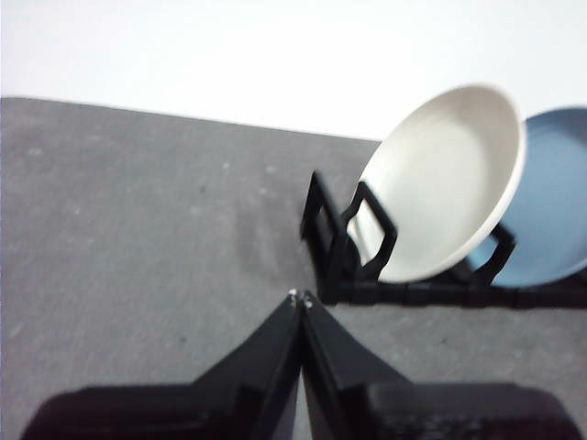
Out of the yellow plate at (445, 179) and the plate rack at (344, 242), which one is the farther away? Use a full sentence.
Of the yellow plate at (445, 179) and the plate rack at (344, 242), the more remote from the camera is the yellow plate.

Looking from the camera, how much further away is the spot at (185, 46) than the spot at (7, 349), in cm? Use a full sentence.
The difference in camera distance, the spot at (185, 46) minus the spot at (7, 349), is 40.5 centimeters.

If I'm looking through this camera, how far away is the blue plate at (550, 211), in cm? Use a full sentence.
The depth at the blue plate at (550, 211) is 41.7 centimeters.

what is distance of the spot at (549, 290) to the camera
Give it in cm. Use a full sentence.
The image puts the spot at (549, 290) at a depth of 41.9 centimeters.

